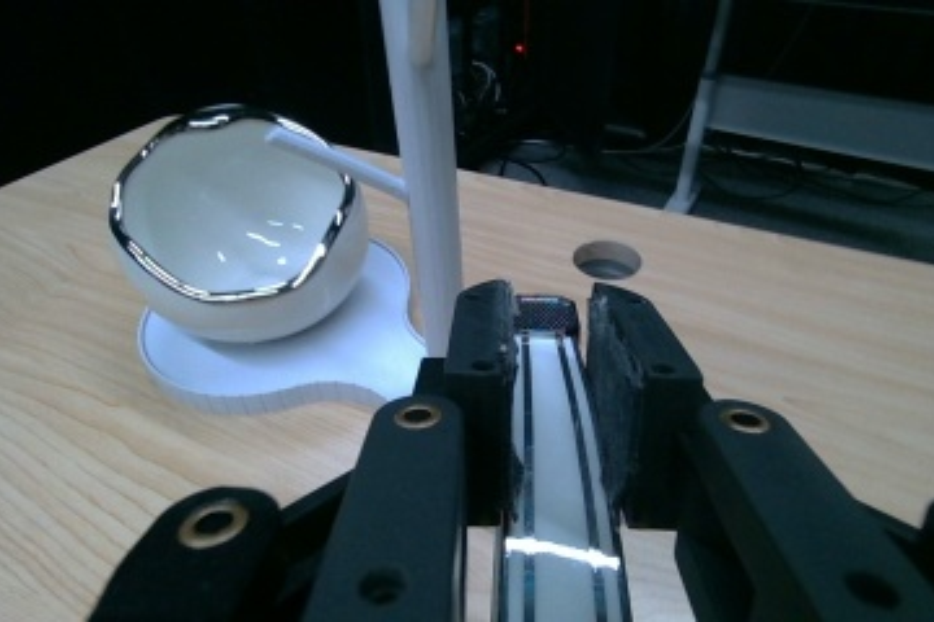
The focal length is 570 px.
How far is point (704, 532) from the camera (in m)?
0.074
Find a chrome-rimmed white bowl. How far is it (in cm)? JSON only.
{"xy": [237, 218], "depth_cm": 35.3}
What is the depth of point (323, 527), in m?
0.069
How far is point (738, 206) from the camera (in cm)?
167.3
